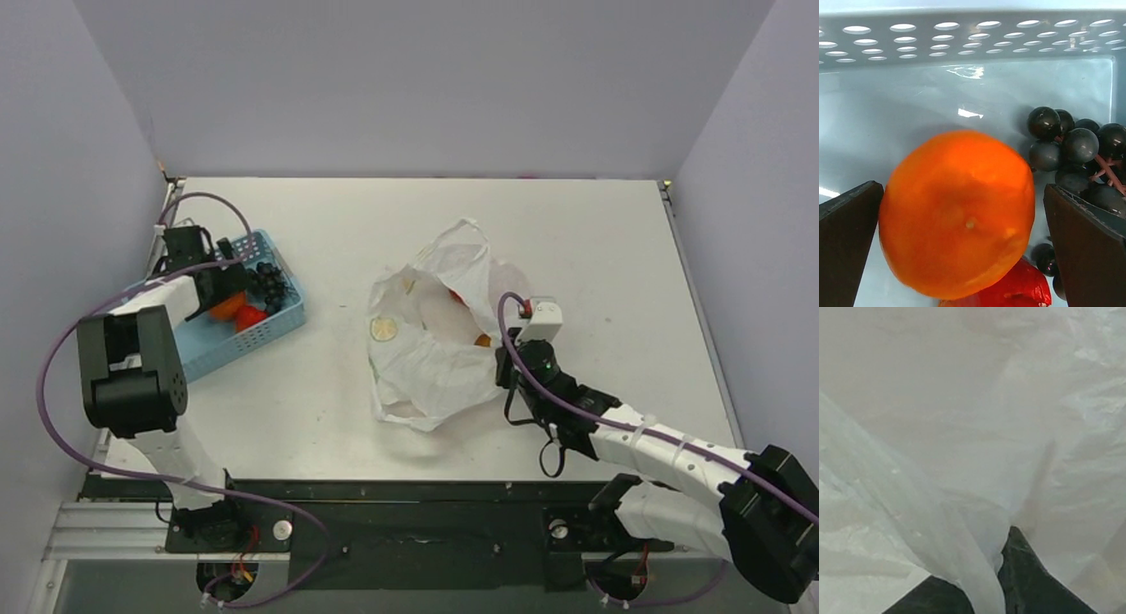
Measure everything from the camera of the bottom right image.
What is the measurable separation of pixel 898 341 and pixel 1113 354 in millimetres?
89

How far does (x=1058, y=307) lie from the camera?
0.21 metres

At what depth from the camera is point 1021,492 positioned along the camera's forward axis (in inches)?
7.26

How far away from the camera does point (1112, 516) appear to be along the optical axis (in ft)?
0.60

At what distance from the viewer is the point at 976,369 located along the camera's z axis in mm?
223

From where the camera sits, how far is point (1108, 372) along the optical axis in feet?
0.63

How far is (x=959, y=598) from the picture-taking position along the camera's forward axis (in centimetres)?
9.3

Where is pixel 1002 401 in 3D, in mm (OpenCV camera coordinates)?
(12, -22, 212)

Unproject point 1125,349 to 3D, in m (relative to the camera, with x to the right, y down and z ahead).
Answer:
(0.053, -0.038, 0.193)

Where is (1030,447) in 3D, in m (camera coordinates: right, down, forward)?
(0.020, -0.004, 0.195)

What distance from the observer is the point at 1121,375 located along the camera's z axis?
0.19m

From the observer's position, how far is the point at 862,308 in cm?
24.0

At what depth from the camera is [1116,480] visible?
182 millimetres

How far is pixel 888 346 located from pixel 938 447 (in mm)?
53
